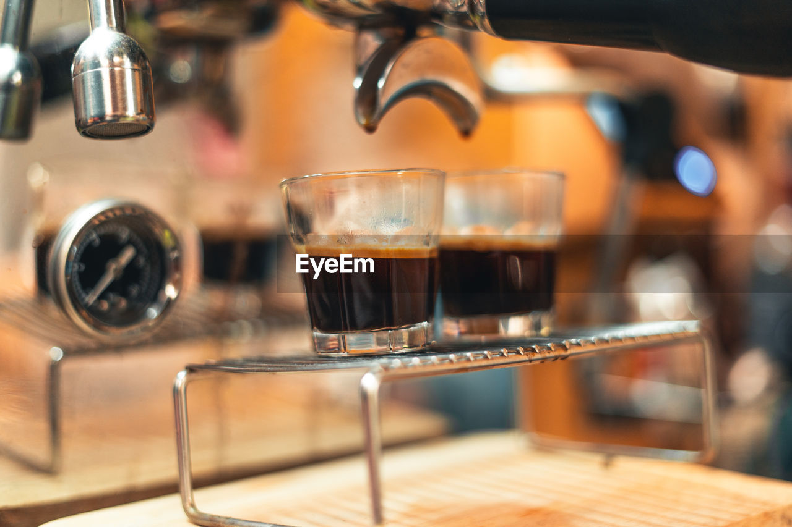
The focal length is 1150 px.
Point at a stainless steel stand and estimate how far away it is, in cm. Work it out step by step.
Location: (450, 365)
Edges: (177, 424), (712, 353)
Size in the image = √((712 - 177)² + (424 - 353)²) = 540 px
Actual size ≈ 19.8 cm
Depth = focal length · actual size / size in the image = 1150 · 19.8 / 540 = 42.2 cm
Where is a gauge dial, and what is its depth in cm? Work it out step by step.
Location: (114, 268)
Edges: (111, 200), (119, 336)
Size in the image = √((119 - 111)² + (336 - 200)²) = 136 px
Actual size ≈ 5.8 cm
Depth = focal length · actual size / size in the image = 1150 · 5.8 / 136 = 49.0 cm
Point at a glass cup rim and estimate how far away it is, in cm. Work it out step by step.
Location: (359, 174)
Edges: (280, 182), (443, 171)
Size in the image = √((443 - 280)² + (182 - 171)²) = 163 px
Actual size ≈ 5.9 cm
Depth = focal length · actual size / size in the image = 1150 · 5.9 / 163 = 41.6 cm
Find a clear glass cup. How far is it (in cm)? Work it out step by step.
Location: (367, 256)
Edges: (361, 172), (374, 352)
Size in the image = √((374 - 361)² + (352 - 172)²) = 180 px
Actual size ≈ 6.6 cm
Depth = focal length · actual size / size in the image = 1150 · 6.6 / 180 = 42.2 cm
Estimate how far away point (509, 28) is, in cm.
41.8
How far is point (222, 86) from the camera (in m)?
0.58
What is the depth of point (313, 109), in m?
0.63
